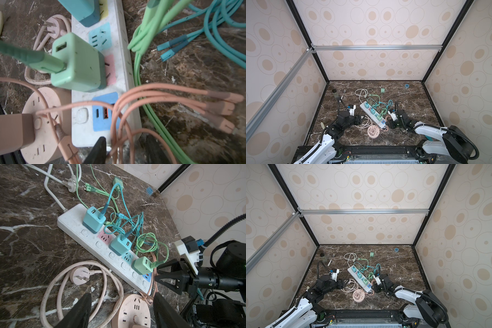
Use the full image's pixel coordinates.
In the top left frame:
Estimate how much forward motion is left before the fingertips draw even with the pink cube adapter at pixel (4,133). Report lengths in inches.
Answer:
1.0
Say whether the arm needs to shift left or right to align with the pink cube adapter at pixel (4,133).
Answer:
left
